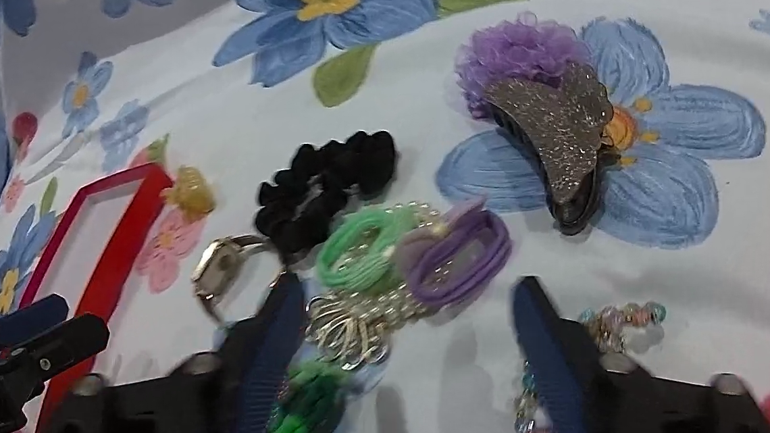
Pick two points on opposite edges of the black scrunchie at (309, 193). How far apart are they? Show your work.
Physical size ≈ 8.9 cm
Edge pixels: (264, 235), (384, 131)
Size in pixels = sqrt((384 - 264)^2 + (235 - 131)^2) = 159 px
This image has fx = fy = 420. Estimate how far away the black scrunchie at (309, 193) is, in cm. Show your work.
Depth = focal length * physical size / size in pixels = 420 * 8.9 / 159 = 23.5 cm
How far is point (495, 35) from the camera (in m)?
0.243
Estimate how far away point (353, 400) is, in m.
0.159
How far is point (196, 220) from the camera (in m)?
0.280
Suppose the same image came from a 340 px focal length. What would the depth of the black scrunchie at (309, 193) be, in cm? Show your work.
Depth = focal length * physical size / size in pixels = 340 * 8.9 / 159 = 19.0 cm
